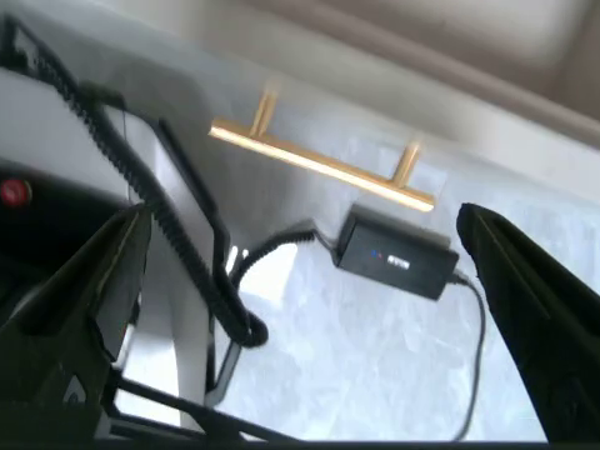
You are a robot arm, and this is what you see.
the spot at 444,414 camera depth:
928 mm
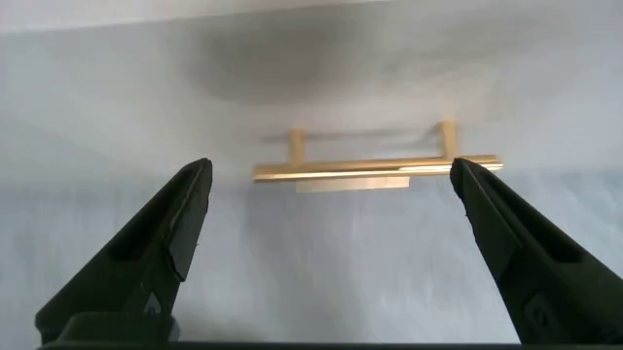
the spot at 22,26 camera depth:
160 mm
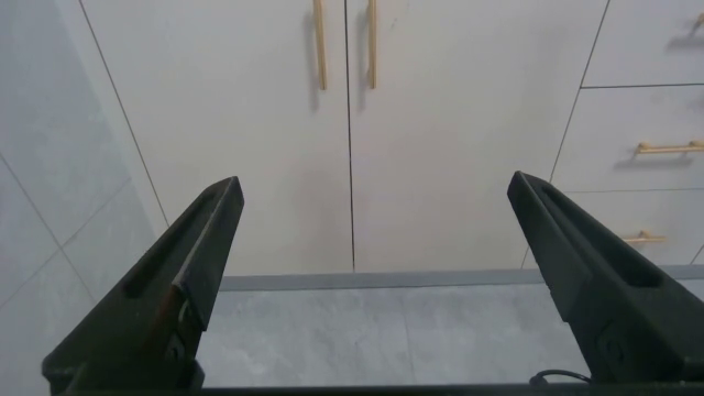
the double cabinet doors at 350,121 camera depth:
659 mm
